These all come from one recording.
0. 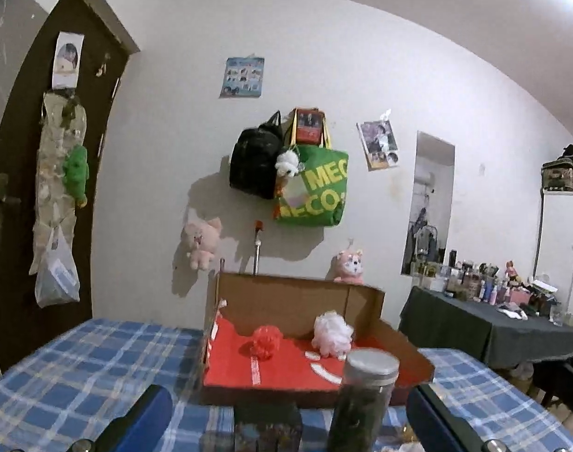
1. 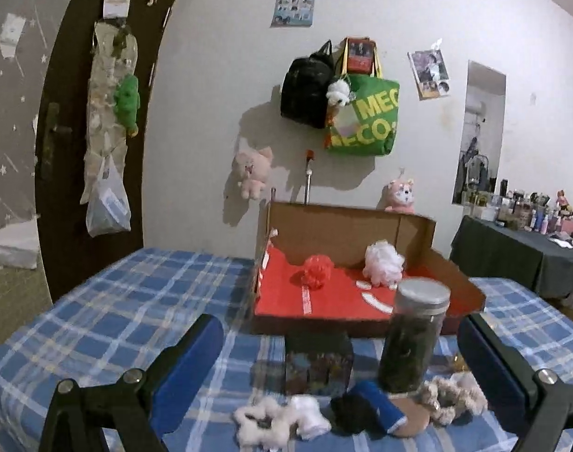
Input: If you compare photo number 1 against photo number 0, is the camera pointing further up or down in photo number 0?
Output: up
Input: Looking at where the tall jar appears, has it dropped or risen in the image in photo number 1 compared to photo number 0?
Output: risen
